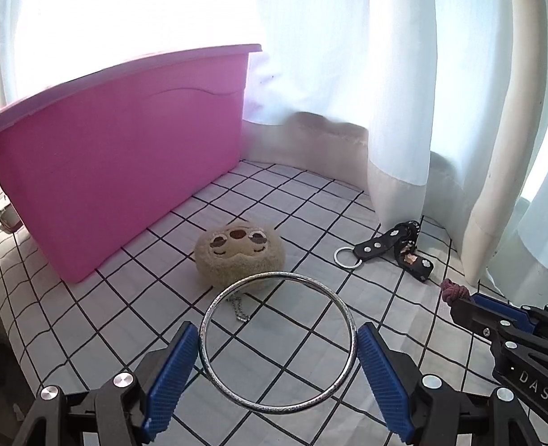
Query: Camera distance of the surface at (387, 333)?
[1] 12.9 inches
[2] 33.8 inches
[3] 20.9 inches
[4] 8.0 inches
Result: 4
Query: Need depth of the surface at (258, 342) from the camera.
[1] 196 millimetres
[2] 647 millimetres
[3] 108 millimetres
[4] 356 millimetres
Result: 1
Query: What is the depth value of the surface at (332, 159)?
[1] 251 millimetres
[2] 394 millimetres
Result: 2
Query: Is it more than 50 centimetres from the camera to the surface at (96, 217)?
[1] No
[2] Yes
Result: 1
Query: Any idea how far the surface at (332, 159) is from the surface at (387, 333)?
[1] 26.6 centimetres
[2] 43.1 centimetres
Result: 1
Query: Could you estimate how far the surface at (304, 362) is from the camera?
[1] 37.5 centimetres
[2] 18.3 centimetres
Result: 2
